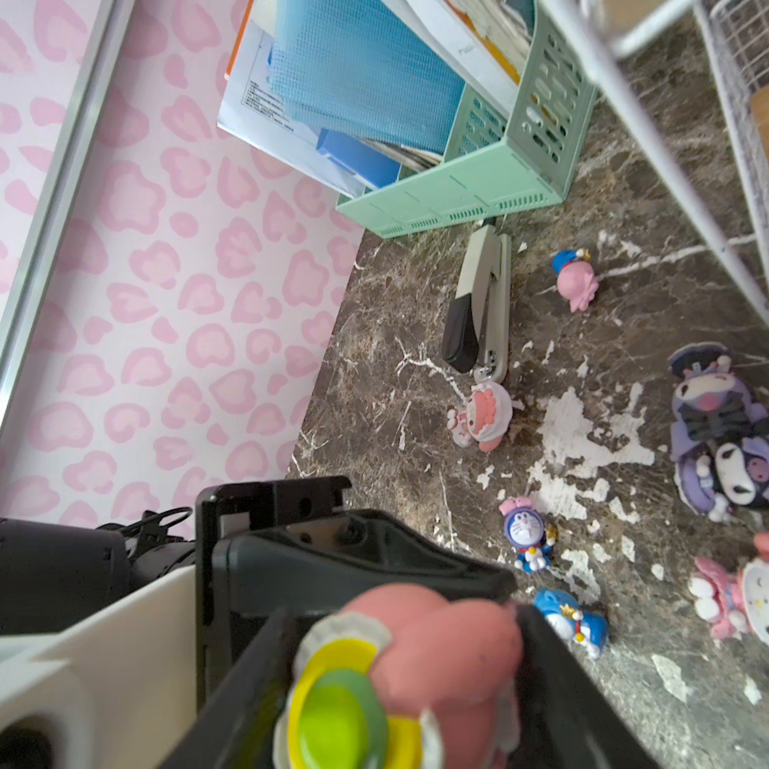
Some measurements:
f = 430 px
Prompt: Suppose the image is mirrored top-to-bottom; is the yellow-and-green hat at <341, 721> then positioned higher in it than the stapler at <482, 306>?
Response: yes

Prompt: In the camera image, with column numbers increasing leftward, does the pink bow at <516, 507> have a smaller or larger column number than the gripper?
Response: smaller

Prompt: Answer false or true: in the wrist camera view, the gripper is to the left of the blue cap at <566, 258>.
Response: true

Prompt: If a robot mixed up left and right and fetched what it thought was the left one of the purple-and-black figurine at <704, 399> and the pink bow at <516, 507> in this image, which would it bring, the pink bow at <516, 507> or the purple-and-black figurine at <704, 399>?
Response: the purple-and-black figurine

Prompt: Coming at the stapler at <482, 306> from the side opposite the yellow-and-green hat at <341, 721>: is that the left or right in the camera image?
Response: right

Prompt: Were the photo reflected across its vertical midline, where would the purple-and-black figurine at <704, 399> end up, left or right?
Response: left

